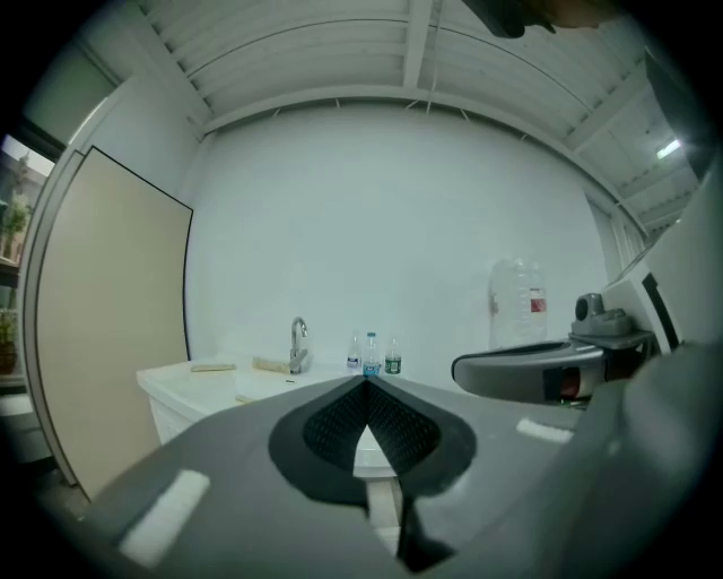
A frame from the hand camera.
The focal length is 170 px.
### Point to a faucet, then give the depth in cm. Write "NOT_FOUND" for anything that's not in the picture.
(297, 361), 70.0 centimetres

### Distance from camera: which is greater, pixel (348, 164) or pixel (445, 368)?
Ranking pixel (348, 164) and pixel (445, 368) by depth, the farther comes out as pixel (348, 164).

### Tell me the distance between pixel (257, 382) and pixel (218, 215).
Going straight from pixel (257, 382) to pixel (218, 215) covers 113.7 centimetres.

